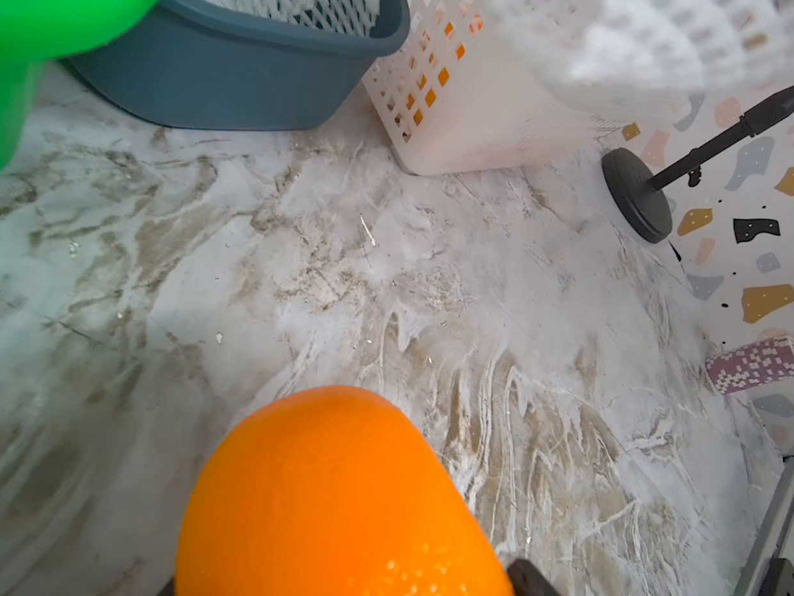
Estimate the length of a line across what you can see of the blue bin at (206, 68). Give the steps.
Real size ≈ 13.8 cm
Opposite edges: (83, 80), (408, 30)
Size in pixels = √((408 - 83)² + (80 - 30)²) = 329 px
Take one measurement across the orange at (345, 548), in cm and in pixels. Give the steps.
Real size ≈ 5.6 cm
Opposite edges: (178, 548), (491, 548)
Size in pixels = 491 - 178 = 313 px
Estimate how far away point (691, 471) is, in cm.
35.8
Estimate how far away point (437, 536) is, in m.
0.07
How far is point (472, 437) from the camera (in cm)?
23.1
